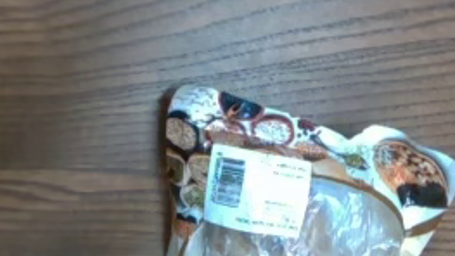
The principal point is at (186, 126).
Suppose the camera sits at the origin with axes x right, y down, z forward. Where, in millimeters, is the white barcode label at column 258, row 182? (35, 27, 270)
